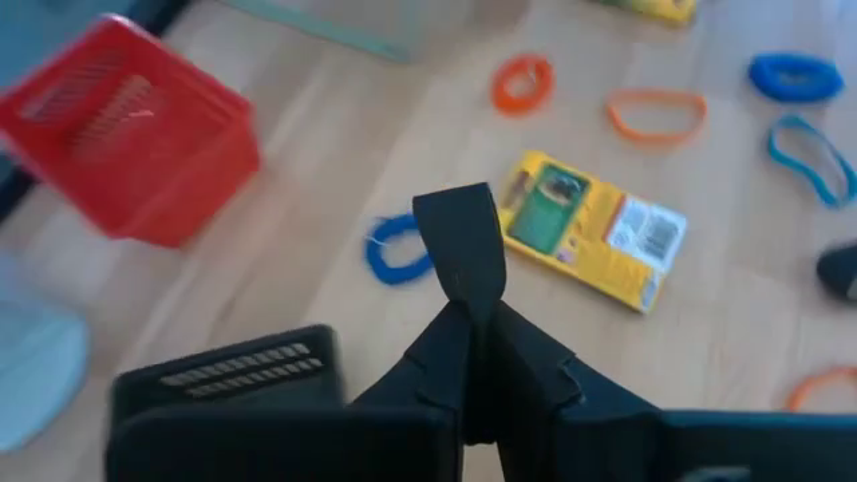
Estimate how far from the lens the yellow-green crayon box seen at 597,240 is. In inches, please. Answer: 10.7
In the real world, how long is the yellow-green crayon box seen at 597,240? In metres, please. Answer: 0.111
